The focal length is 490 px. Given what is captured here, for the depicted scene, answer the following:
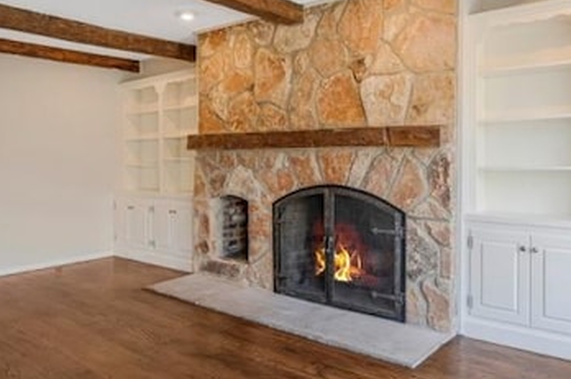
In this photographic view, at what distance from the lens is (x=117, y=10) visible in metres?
4.33

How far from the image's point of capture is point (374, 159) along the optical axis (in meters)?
3.98

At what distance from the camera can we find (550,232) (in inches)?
132

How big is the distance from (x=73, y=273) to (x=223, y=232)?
1.87 m

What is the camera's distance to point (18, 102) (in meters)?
5.68

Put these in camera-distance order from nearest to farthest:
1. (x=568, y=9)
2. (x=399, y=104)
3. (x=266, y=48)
(x=568, y=9) < (x=399, y=104) < (x=266, y=48)

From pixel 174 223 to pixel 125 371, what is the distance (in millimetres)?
2852

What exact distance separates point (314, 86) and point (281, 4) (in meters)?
0.76

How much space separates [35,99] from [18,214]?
4.55ft

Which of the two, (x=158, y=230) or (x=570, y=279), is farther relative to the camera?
(x=158, y=230)

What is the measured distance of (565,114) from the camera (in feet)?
11.3

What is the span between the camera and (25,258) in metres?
5.83

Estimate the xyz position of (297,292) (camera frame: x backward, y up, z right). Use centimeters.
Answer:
(-457, -93, 10)

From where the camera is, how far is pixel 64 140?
6124 mm

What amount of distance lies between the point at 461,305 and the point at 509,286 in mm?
384

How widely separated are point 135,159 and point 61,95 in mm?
1300

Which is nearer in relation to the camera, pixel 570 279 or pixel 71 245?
pixel 570 279

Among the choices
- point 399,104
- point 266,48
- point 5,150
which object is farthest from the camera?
point 5,150

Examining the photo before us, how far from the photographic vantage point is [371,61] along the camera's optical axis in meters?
3.99

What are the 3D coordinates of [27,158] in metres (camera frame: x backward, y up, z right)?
(-5.79, 0.38, -3.10)

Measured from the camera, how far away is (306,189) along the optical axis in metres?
4.44

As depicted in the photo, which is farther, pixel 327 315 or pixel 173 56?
pixel 173 56

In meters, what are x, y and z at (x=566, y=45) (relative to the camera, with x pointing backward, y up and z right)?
(-3.54, 1.05, 2.03)
